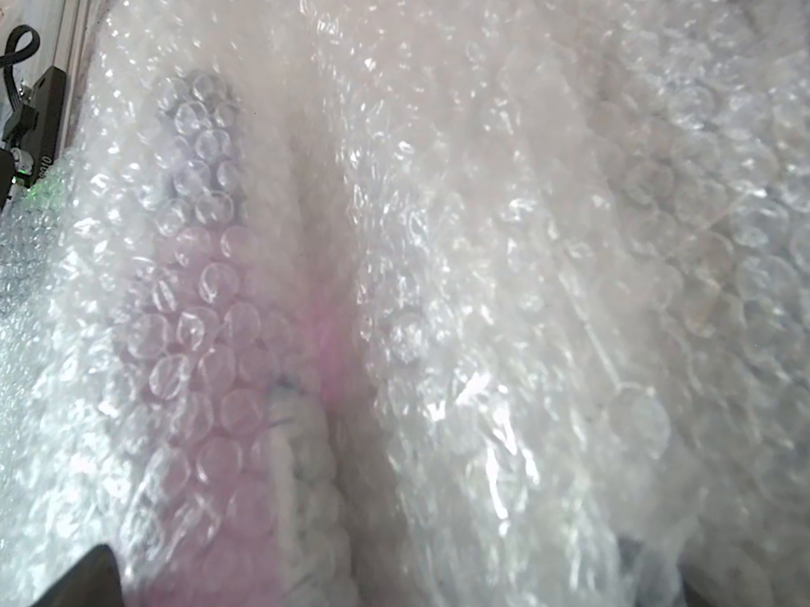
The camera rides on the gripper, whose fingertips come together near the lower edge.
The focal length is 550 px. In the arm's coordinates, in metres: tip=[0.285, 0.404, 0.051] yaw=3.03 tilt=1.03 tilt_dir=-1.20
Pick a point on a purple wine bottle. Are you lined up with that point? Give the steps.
Purple wine bottle: at (212, 373)
Where the gripper would land if lowered vertically: (471, 563)
Error right in the picture ≈ -0.033 m
Error up in the picture ≈ 0.035 m
Picture right, in the arm's axes = (cos(yaw), sin(yaw)) = (cos(3.03), sin(3.03)) = (-0.994, 0.111)
Picture up, in the arm's axes = (-sin(yaw), cos(yaw)) = (-0.111, -0.994)
Move = error right × picture right + error up × picture up = -0.033 × (-0.994, 0.111) + 0.035 × (-0.111, -0.994) = (0.029, -0.038) m
New position = tip + move = (0.285, 0.404) + (0.029, -0.038) = (0.314, 0.366) m
Length of the move = √(0.029² + (-0.038)²) = 0.048 m
Lined up (within 0.02 m)? 0.048 ≥ 0.02, so no
